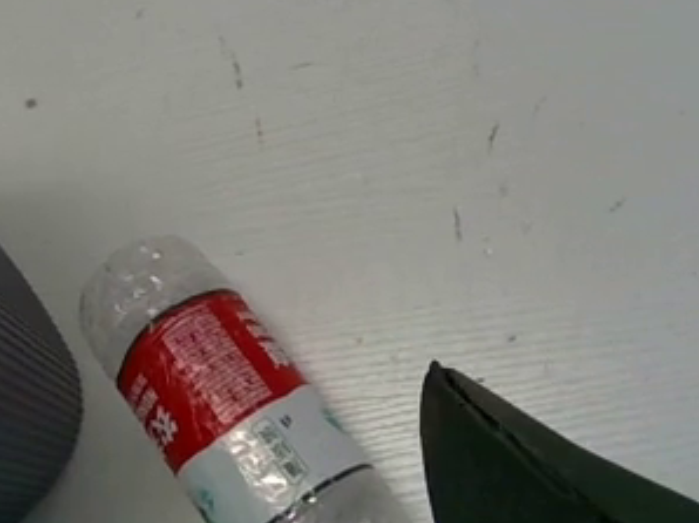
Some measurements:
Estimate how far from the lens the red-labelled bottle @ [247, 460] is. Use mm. 319 millimetres
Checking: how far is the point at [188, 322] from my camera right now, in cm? 34.3 centimetres
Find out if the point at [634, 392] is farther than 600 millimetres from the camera no
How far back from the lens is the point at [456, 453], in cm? 13.1 centimetres
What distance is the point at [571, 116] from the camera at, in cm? 41.4 centimetres
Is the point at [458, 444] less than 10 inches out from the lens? yes
